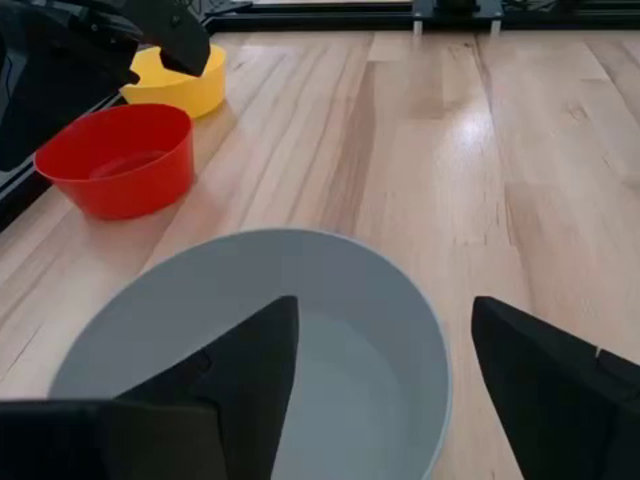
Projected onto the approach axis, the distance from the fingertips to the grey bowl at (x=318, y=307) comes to 0.119 m.
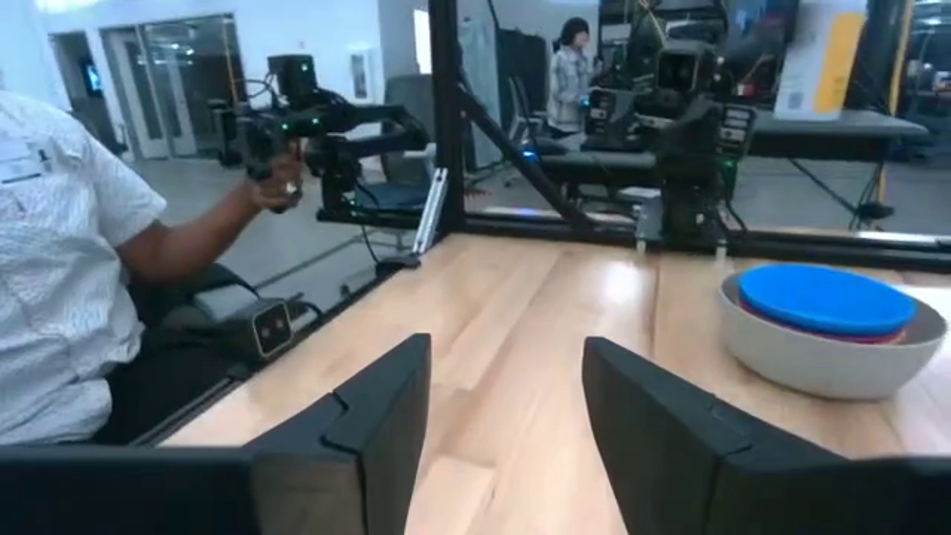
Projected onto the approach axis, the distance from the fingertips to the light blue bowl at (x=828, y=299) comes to 0.271 m.
